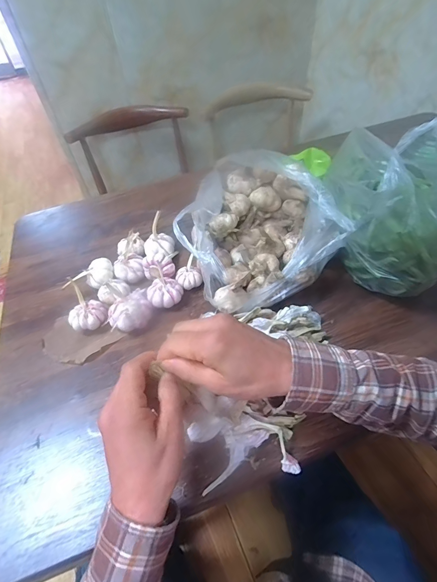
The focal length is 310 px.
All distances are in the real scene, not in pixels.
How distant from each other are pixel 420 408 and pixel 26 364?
50.7cm

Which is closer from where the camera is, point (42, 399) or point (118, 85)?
point (42, 399)

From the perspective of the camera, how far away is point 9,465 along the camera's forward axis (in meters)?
0.376

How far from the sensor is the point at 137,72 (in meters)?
1.187

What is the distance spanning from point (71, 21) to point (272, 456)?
1357 mm

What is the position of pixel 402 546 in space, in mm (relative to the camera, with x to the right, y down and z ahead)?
(265, 369, 450)

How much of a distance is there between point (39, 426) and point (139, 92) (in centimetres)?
126.3

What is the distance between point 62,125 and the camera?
1.178 meters

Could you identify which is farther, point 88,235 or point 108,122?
point 108,122

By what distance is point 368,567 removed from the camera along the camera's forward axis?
422 mm

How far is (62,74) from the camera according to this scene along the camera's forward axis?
109.1cm

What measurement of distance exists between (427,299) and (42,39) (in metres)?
1.322

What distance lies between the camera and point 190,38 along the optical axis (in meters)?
1.191

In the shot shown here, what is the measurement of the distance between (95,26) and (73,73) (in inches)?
6.50

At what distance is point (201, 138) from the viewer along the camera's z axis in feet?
4.736

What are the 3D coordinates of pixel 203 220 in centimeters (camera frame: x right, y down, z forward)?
(-2.3, -11.1, 49.2)

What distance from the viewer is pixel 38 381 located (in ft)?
1.467

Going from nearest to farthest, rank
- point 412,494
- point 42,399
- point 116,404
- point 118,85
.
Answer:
point 116,404 → point 42,399 → point 412,494 → point 118,85

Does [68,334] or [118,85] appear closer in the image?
[68,334]

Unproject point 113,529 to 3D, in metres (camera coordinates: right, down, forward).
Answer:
(-0.080, 0.182, 0.238)

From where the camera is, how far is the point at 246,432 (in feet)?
1.199

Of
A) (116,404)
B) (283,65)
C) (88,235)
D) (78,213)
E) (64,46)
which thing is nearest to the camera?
(116,404)

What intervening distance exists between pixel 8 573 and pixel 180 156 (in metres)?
1.389
